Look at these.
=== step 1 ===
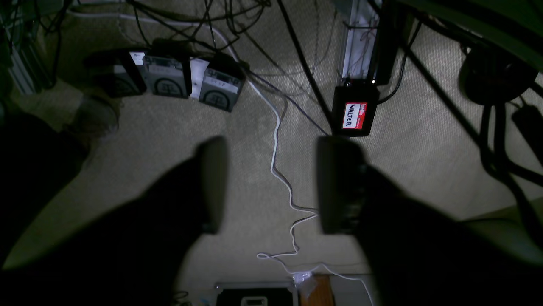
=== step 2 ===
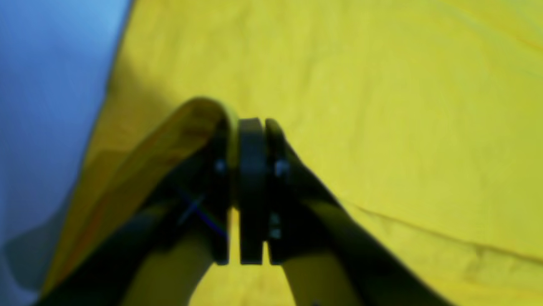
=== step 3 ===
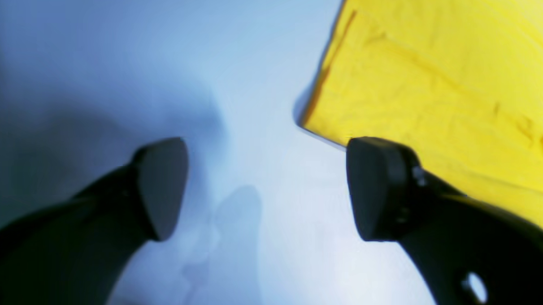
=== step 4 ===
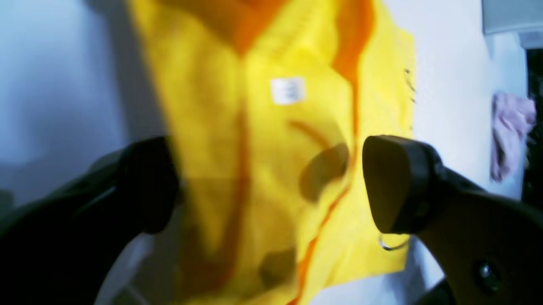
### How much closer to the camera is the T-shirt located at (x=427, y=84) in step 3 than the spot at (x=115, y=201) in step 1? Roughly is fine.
682 mm

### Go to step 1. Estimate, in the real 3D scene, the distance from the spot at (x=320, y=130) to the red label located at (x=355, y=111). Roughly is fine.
~128 mm

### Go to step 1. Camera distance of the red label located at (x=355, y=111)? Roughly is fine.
~566 mm

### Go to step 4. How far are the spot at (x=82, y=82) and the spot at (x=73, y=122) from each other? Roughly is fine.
~16 mm

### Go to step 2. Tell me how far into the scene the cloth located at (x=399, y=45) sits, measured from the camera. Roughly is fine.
~250 mm

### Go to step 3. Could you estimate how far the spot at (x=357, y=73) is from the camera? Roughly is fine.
~234 mm

